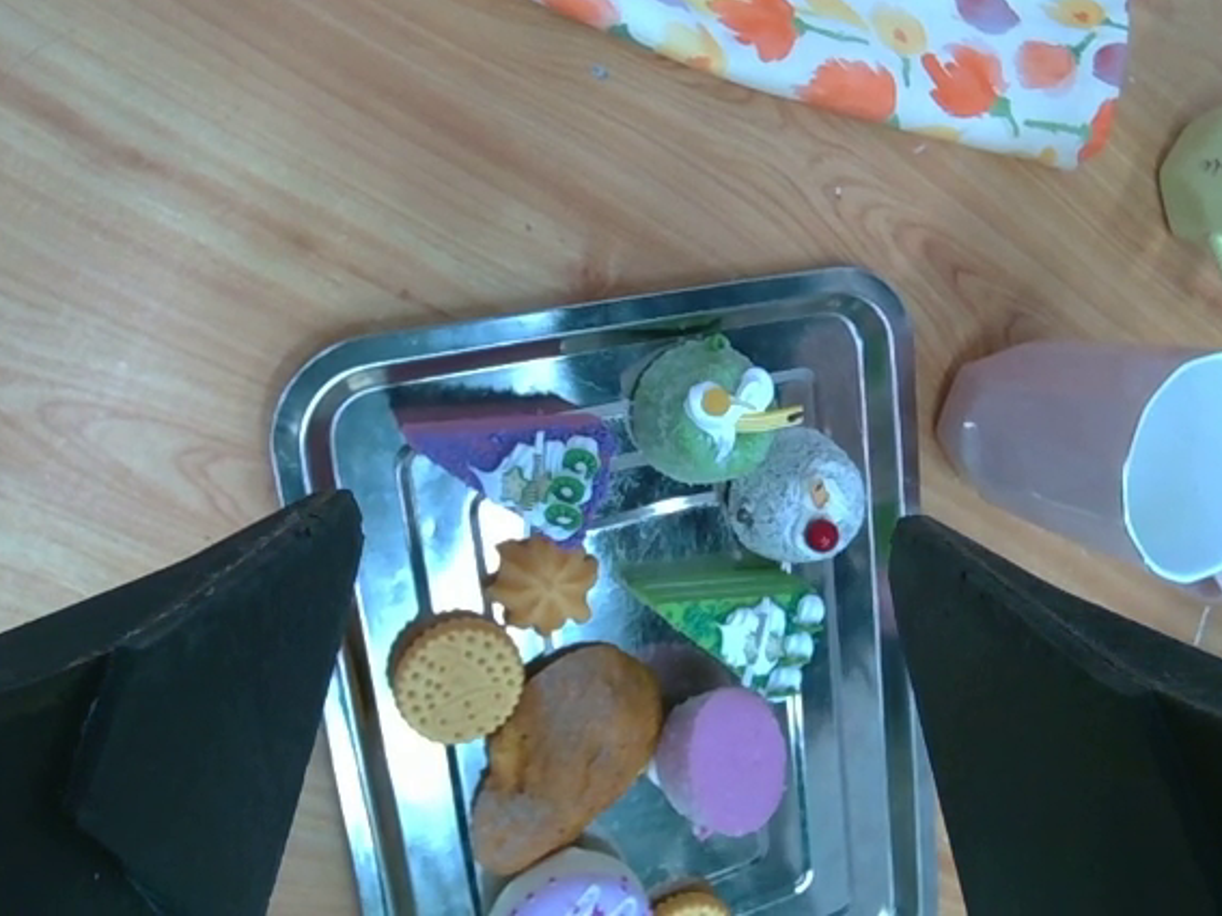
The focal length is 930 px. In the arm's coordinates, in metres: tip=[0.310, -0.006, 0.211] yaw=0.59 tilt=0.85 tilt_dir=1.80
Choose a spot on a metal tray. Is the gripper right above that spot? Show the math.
Metal tray: pixel (841, 856)
Where the gripper would land: (427, 408)
Error right in the image: about 0.197 m
Error up in the image: about -0.218 m
Image right, in the arm's axes = (cos(yaw), sin(yaw)) = (cos(0.59), sin(0.59)) = (0.831, 0.556)
Image up, in the arm's axes = (-sin(yaw), cos(yaw)) = (-0.556, 0.831)
Move = error right * image right + error up * image up = 0.197 * (0.831, 0.556) + (-0.218) * (-0.556, 0.831) = (0.285, -0.072) m
Goal = tip + move = (0.310, -0.006) + (0.285, -0.072) = (0.595, -0.078) m
Distance to move = sqrt(0.285^2 + (-0.072)^2) = 0.294 m
Lined up (within 0.02 m)? 0.294 >= 0.02, so no
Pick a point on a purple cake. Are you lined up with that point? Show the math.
Purple cake: pixel (518, 447)
Where the gripper would land: (427, 408)
Error right in the image: about 0.026 m
Error up in the image: about -0.011 m
Image right, in the arm's axes = (cos(yaw), sin(yaw)) = (cos(0.59), sin(0.59)) = (0.831, 0.556)
Image up, in the arm's axes = (-sin(yaw), cos(yaw)) = (-0.556, 0.831)
Move = error right * image right + error up * image up = 0.026 * (0.831, 0.556) + (-0.011) * (-0.556, 0.831) = (0.028, 0.005) m
Goal = tip + move = (0.310, -0.006) + (0.028, 0.005) = (0.338, -0.001) m
Distance to move = sqrt(0.028^2 + 0.005^2) = 0.028 m
Lined up (within 0.02 m)? 0.028 >= 0.02, so no
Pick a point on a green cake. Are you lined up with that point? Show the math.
Green cake: pixel (740, 608)
Where the gripper would land: (427, 408)
Error right in the image: about 0.115 m
Error up in the image: about -0.077 m
Image right, in the arm's axes = (cos(yaw), sin(yaw)) = (cos(0.59), sin(0.59)) = (0.831, 0.556)
Image up, in the arm's axes = (-sin(yaw), cos(yaw)) = (-0.556, 0.831)
Move = error right * image right + error up * image up = 0.115 * (0.831, 0.556) + (-0.077) * (-0.556, 0.831) = (0.138, 0.000) m
Goal = tip + move = (0.310, -0.006) + (0.138, 0.000) = (0.448, -0.006) m
Distance to move = sqrt(0.138^2 + 0.000^2) = 0.138 m
Lined up (within 0.02 m)? 0.138 >= 0.02, so no
